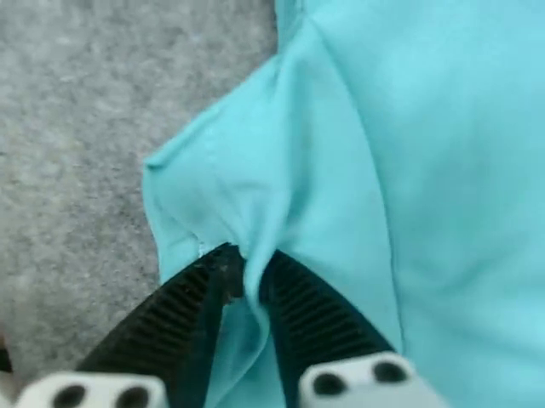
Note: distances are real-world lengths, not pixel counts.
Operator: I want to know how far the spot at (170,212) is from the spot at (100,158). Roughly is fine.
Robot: 0.02 m.
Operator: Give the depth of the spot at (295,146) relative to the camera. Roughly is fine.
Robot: 0.10 m.
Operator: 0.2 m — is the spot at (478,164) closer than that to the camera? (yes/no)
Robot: Yes.
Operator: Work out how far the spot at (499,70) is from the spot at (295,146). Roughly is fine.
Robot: 0.05 m.
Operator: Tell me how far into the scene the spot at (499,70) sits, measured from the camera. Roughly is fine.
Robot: 0.09 m.
